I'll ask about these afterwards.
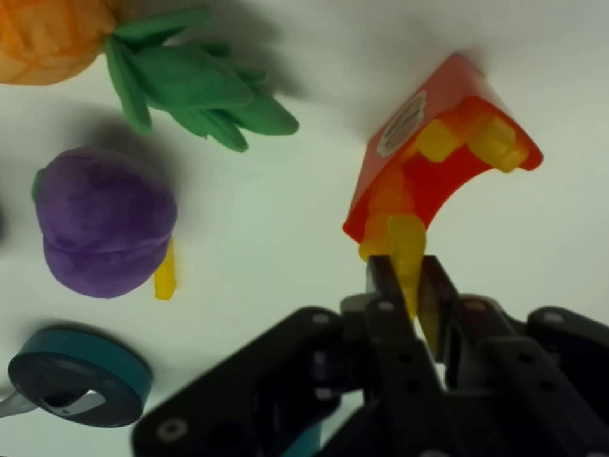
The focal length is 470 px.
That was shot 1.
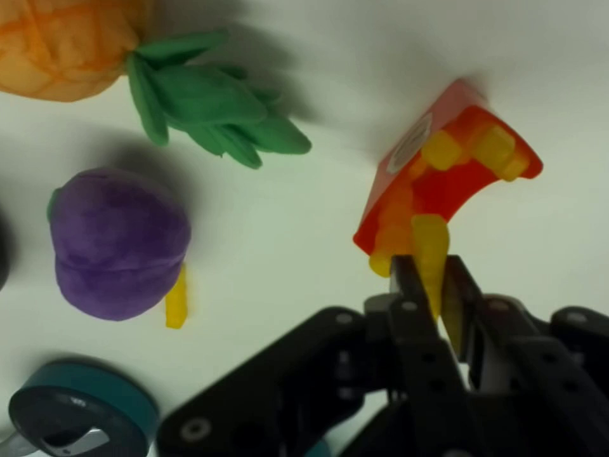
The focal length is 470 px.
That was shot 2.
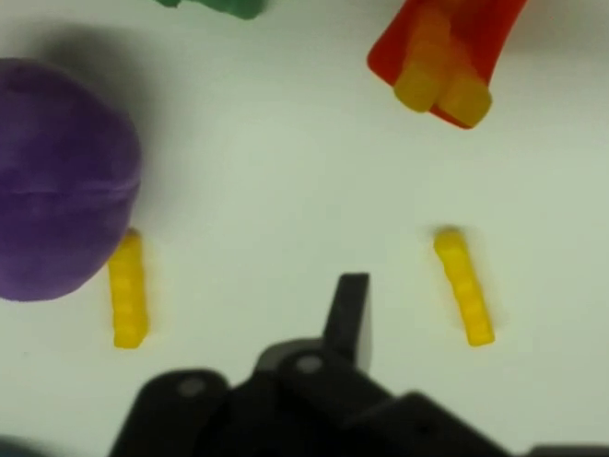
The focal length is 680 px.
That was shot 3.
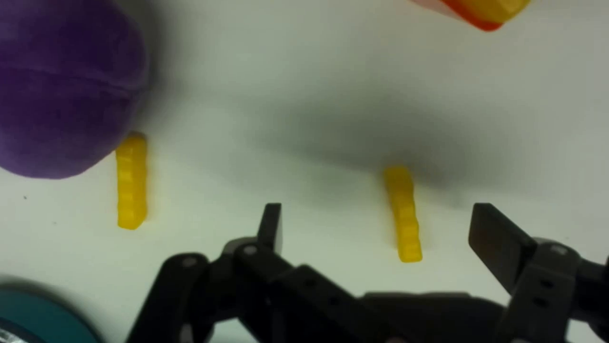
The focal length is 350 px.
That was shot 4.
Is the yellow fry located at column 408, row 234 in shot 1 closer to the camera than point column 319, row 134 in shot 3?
Yes.

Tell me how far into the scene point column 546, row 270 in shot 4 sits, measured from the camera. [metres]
Approx. 0.097 metres.

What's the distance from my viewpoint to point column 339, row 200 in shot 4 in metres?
Approx. 0.182 metres.

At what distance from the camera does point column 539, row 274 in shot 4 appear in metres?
Approx. 0.095 metres.

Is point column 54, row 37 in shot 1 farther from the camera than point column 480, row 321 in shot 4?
Yes.

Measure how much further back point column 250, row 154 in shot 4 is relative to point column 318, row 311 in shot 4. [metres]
Approx. 0.095 metres.

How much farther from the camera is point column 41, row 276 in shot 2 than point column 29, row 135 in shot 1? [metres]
0.070 metres.

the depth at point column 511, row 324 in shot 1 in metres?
Approx. 0.125 metres.

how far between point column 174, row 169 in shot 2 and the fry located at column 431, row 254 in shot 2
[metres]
Approx. 0.161 metres.

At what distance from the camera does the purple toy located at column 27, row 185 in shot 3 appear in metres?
Approx. 0.232 metres.

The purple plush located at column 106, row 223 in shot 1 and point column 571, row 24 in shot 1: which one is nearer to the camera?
Point column 571, row 24 in shot 1.

